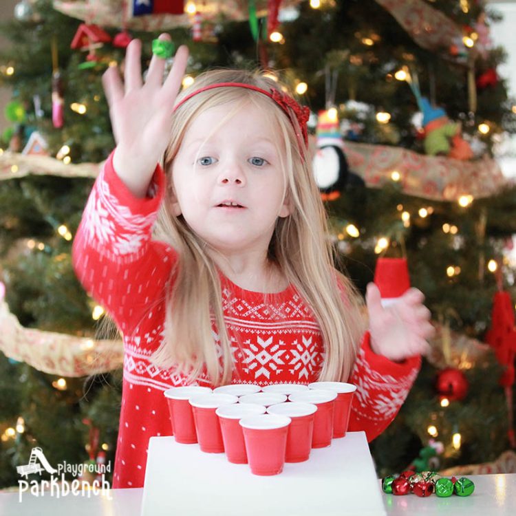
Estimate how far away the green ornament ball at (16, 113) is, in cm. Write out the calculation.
Opposite edges: (15, 100), (15, 123)
Real span ≈ 8.1 cm
Apparent span = 123 - 100 = 23 px
Focal length ≈ 670 px
Distance from the camera = focal length · real span / apparent span = 670 · 8.1 / 23 = 236.0 cm
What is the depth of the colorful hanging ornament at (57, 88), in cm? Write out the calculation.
Opposite edges: (55, 36), (56, 128)
Real span ≈ 30.1 cm
Apparent span = √((56 - 55)² + (128 - 36)²) = 92 px
Distance from the camera = focal length · real span / apparent span = 670 · 30.1 / 92 = 219.2 cm
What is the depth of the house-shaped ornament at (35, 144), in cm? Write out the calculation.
Opposite edges: (21, 151), (48, 151)
Real span ≈ 8.9 cm
Apparent span = 48 - 21 = 27 px
Distance from the camera = focal length · real span / apparent span = 670 · 8.9 / 27 = 220.9 cm
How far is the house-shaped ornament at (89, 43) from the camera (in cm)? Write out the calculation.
Opposite edges: (82, 22), (109, 42)
Real span ≈ 10.5 cm
Apparent span = √((109 - 82)² + (42 - 22)²) = 34 px
Distance from the camera = focal length · real span / apparent span = 670 · 10.5 / 34 = 206.9 cm
